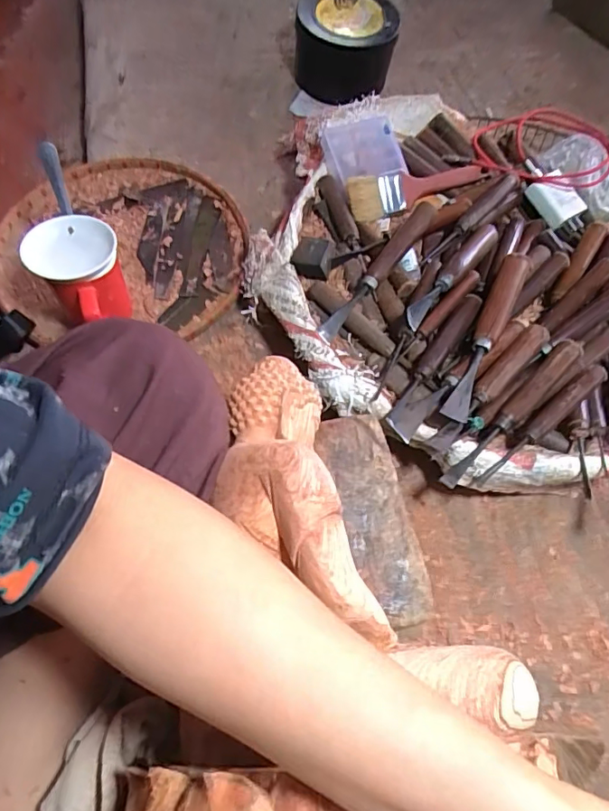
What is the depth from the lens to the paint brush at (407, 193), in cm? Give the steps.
Edge pixels: (345, 190), (488, 175)
Actual size parallel to the image plane ≈ 16.8 cm
Size in pixels = √((488 - 345)² + (190 - 175)²) = 144 px
Focal length ≈ 510 px
Distance = focal length × actual size / size in pixels = 510 × 16.8 / 144 = 59.5 cm
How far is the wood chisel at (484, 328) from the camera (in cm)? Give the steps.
Edge pixels: (520, 254), (451, 421)
Actual size parallel to the image plane ≈ 17.5 cm
Size in pixels = √((520 - 451)² + (421 - 254)²) = 181 px
Distance = focal length × actual size / size in pixels = 510 × 17.5 / 181 = 49.3 cm
